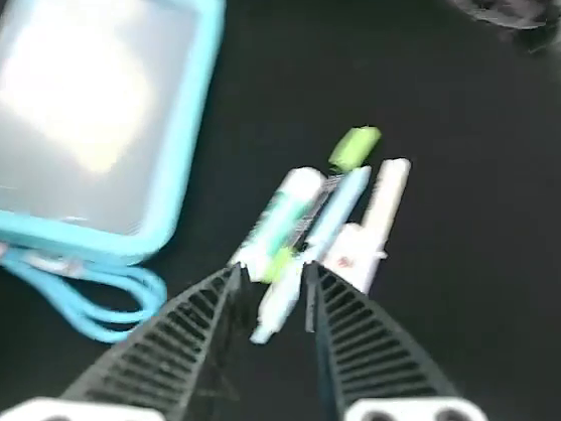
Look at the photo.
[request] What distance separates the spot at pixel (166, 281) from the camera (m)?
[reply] Around 0.275m.
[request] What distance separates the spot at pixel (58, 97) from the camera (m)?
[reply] Around 0.285m.
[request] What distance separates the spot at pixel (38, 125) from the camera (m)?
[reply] Around 0.278m.
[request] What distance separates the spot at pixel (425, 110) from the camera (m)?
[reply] Around 0.349m.
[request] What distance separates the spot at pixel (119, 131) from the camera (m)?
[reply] Around 0.289m.
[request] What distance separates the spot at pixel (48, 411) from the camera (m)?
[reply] Around 0.076m.
